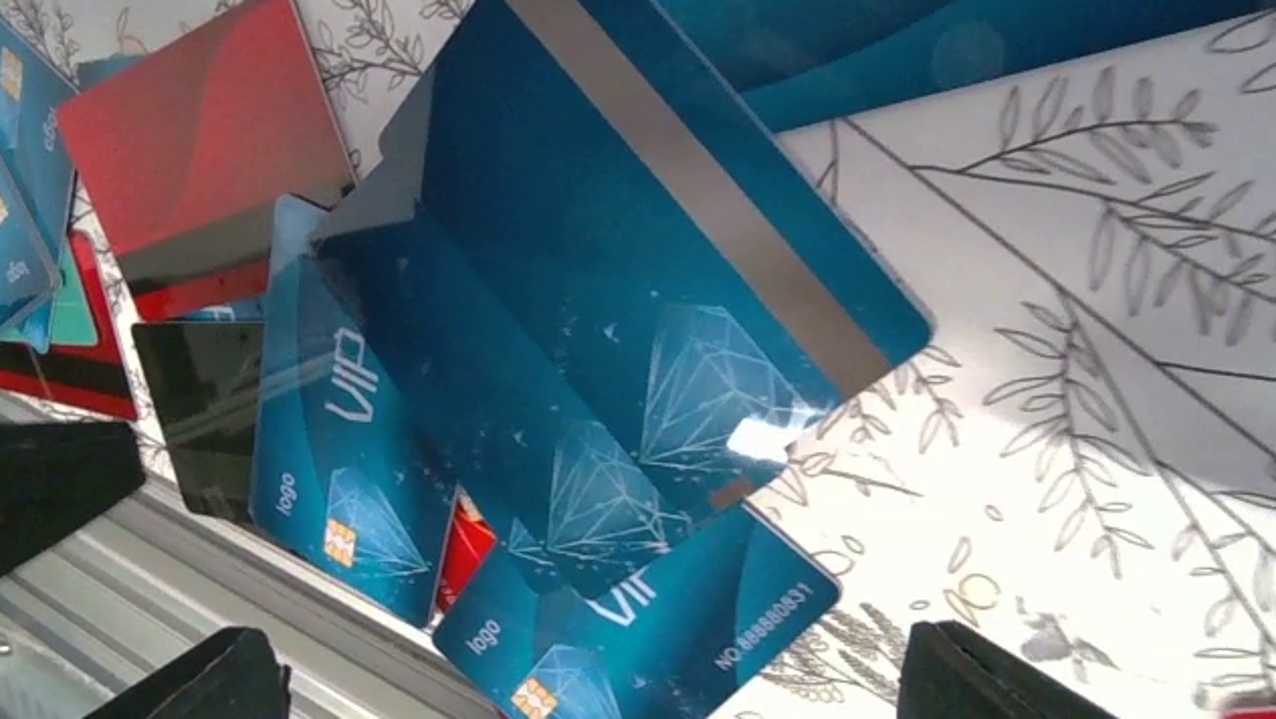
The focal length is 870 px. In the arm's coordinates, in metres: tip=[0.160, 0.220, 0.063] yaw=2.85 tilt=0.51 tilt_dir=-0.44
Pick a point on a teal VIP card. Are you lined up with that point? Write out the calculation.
Teal VIP card: pixel (612, 669)
Spot straight below the gripper: (772, 463)
Error right in the picture ≈ -0.030 m
Error up in the picture ≈ -0.055 m
Picture right, in the arm's axes = (cos(yaw), sin(yaw)) = (cos(2.85), sin(2.85)) = (-0.958, 0.287)
Picture up, in the arm's axes = (-sin(yaw), cos(yaw)) = (-0.287, -0.958)
Move = error right × picture right + error up × picture up = -0.030 × (-0.958, 0.287) + (-0.055) × (-0.287, -0.958) = (0.045, 0.044) m
Target = tip + move = (0.160, 0.220) + (0.045, 0.044) = (0.205, 0.264) m
Length of the move = √(0.045² + 0.044²) = 0.063 m
Lined up (within 0.02 m)? 0.063 ≥ 0.02, so no
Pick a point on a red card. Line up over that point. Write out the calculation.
Red card: pixel (202, 134)
Spot straight below the gripper: (772, 463)
Error right in the picture ≈ -0.126 m
Error up in the picture ≈ 0.047 m
Picture right, in the arm's axes = (cos(yaw), sin(yaw)) = (cos(2.85), sin(2.85)) = (-0.958, 0.287)
Picture up, in the arm's axes = (-sin(yaw), cos(yaw)) = (-0.287, -0.958)
Move = error right × picture right + error up × picture up = -0.126 × (-0.958, 0.287) + 0.047 × (-0.287, -0.958) = (0.107, -0.081) m
Target = tip + move = (0.160, 0.220) + (0.107, -0.081) = (0.267, 0.139) m
Length of the move = √(0.107² + (-0.081)²) = 0.134 m
Lined up already (within 0.02 m)? 0.134 ≥ 0.02, so no
